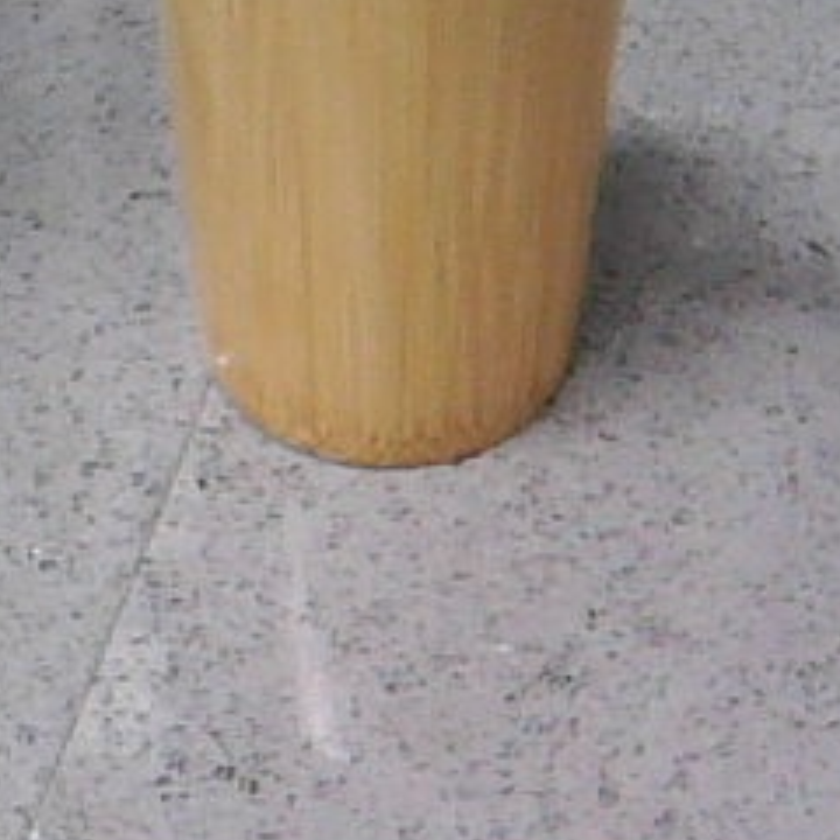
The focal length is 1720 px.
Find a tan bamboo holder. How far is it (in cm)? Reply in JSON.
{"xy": [393, 19], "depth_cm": 26.4}
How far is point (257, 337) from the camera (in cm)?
33.3
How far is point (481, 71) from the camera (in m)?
0.276
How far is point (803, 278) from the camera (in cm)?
39.9
